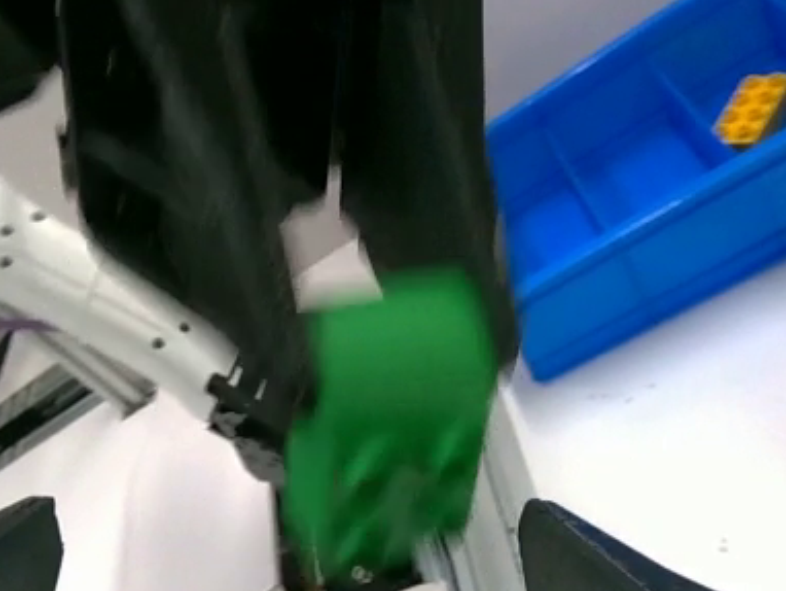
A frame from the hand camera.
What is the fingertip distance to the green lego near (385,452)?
25 millimetres
